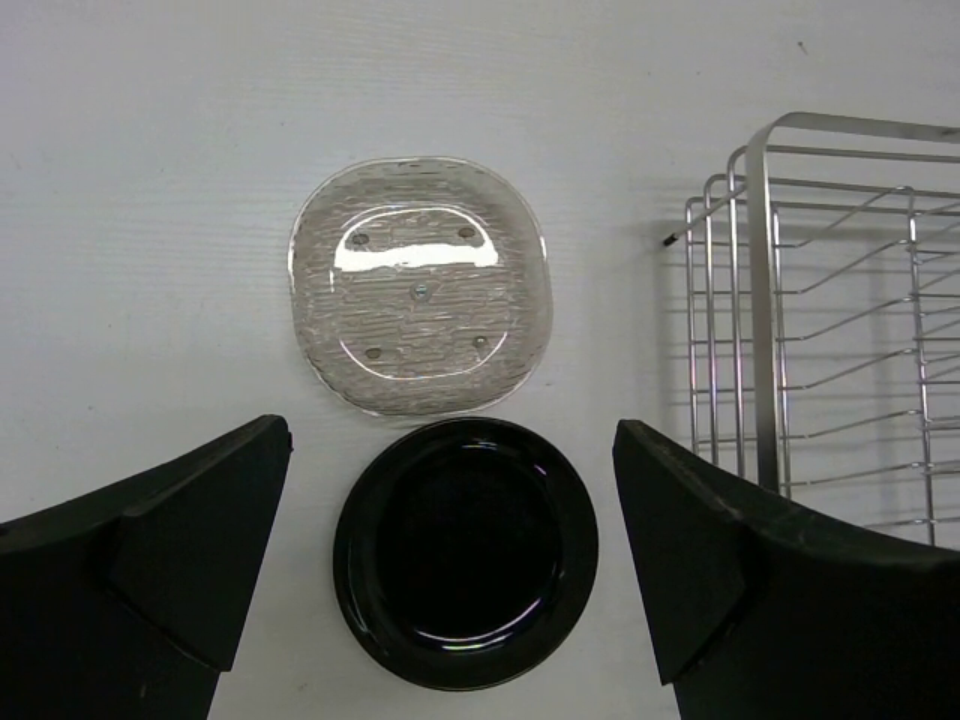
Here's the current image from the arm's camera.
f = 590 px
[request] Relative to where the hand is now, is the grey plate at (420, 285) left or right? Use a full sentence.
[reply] Relative to my fingers, the grey plate at (420, 285) is on my left.
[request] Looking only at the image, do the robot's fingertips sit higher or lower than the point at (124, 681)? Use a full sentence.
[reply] In the image, the robot's fingertips appear higher than the point at (124, 681).
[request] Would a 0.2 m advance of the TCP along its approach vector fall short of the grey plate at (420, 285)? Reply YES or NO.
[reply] NO
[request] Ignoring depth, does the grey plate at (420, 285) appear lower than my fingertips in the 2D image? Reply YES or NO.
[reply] NO.
